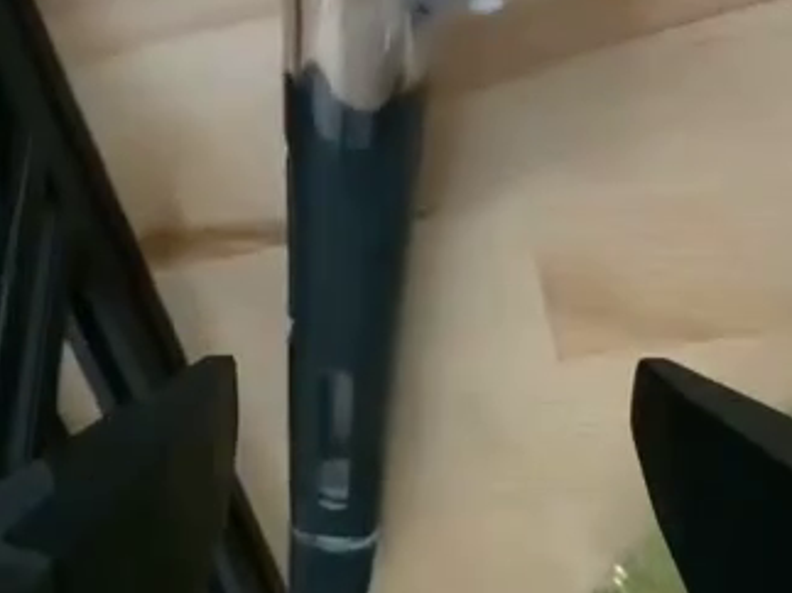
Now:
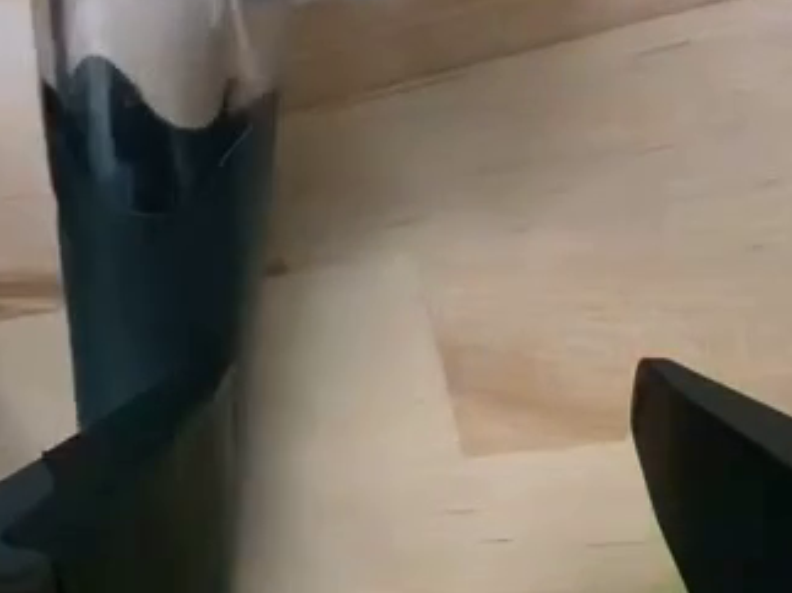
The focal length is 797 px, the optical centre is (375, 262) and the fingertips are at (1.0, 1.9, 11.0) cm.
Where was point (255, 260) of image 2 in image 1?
[410, 209]
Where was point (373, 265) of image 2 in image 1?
[493, 212]
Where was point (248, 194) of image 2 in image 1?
[407, 158]
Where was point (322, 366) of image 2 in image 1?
[455, 289]
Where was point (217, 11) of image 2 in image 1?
[394, 29]
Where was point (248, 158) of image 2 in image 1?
[406, 131]
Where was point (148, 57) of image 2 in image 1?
[345, 61]
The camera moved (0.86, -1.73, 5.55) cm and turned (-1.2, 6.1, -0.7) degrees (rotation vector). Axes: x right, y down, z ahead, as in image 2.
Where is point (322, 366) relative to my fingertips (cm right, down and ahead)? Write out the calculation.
In image 1: (455, 289)
Lens distortion: small
Corrected for the turn = (455, 289) rotated by (1.2, -6.1, 0.7) degrees = (370, 273)
Disparity in y = 273 - 366 = -93 px
Pixels from centre = 273 - 262 = 11 px
Depth = (focal length × move down - pixels from centre × move ahead) / disparity = (797 × (-1.73) - 11 × 5.55) / (-93) = (-1378.81 - 61.05) / (-93) = -1439.86 / (-93) = 15.5 cm
Right of the camera = (x - centre x) × depth / focal length = (322 - 375) × 15.5 / 797 = -1.0 cm
Down from the camera = (y - centre y) × depth / focal length = (366 - 262) × 15.5 / 797 = 2.0 cm
From the fingertips = (right, down, depth) - fingertips = (-1.0, 2.0, 15.5) - (1.0, 1.9, 11.0) = (-2.0, 0.1, 4.5) cm
Between the fingers? no
